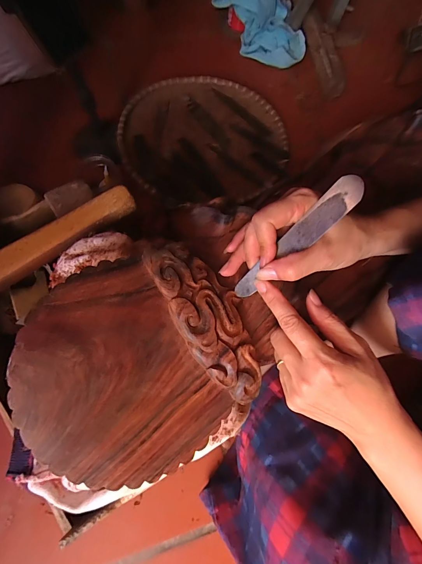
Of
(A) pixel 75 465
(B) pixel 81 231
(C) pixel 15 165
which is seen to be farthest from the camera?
(C) pixel 15 165

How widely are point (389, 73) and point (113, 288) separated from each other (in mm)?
883

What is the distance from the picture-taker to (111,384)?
0.23 metres

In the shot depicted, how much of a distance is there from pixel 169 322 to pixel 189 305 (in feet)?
0.08

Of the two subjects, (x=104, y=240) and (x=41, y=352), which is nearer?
(x=41, y=352)

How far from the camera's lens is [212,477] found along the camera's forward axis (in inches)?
16.50

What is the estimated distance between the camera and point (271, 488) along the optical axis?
0.30m

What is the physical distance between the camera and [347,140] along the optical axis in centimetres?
43.2

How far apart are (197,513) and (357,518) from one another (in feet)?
0.76

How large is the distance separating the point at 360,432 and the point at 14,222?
49.1 centimetres

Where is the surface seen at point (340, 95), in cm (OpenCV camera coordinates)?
(31.1, -44.5, 71.9)

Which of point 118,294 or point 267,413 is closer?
point 118,294

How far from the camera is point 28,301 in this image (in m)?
0.43

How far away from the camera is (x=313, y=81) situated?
0.71 metres

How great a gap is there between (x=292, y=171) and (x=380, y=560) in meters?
0.57

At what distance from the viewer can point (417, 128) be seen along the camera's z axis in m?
0.40

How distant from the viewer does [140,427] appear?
0.23 metres

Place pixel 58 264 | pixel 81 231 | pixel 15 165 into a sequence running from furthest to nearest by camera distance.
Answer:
pixel 15 165
pixel 81 231
pixel 58 264

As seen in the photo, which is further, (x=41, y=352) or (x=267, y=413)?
(x=267, y=413)

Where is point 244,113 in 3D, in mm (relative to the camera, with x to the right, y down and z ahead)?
(76, -378, 676)

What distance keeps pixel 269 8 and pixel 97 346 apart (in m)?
0.84

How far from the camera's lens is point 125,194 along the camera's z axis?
0.39 metres

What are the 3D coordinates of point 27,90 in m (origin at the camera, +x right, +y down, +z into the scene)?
(-0.423, -0.440, 0.692)
